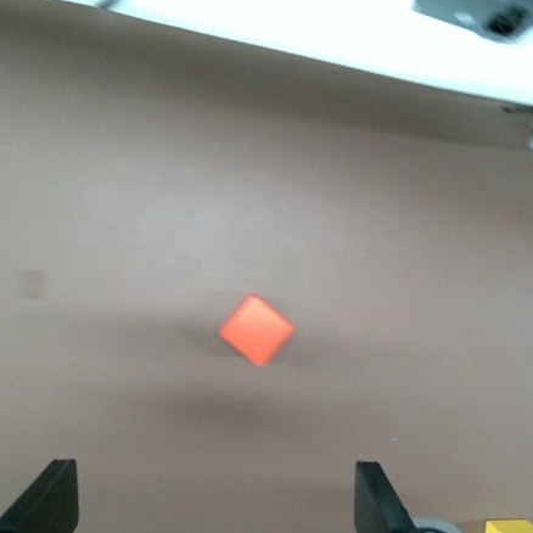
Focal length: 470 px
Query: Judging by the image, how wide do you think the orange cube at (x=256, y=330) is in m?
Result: roughly 0.05 m
